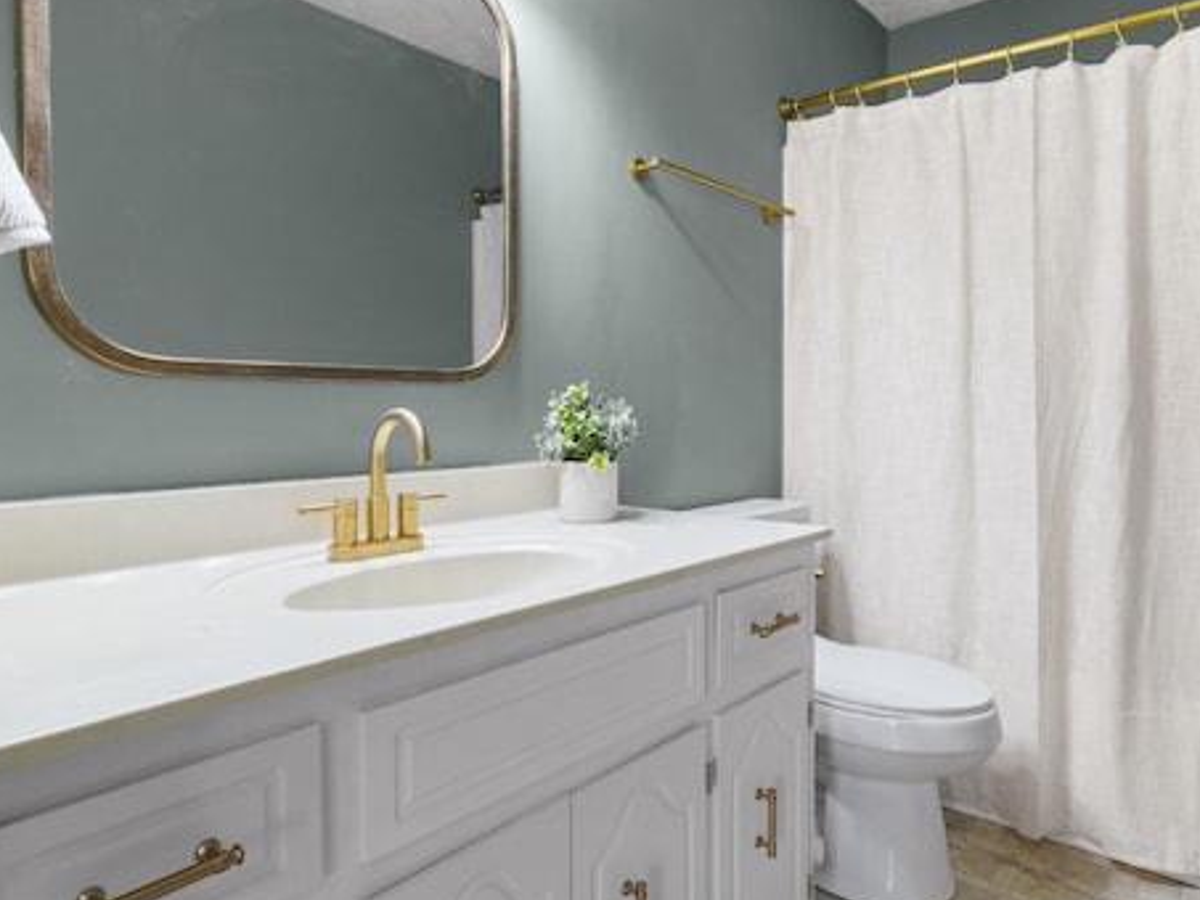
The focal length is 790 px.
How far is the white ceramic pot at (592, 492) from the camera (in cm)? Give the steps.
Endpoints: (587, 462), (587, 523)
True span ≈ 11.2 cm
Apparent span = 523 - 462 = 61 px
Distance from the camera = focal length × true span / apparent span = 790 × 11.2 / 61 = 145.0 cm
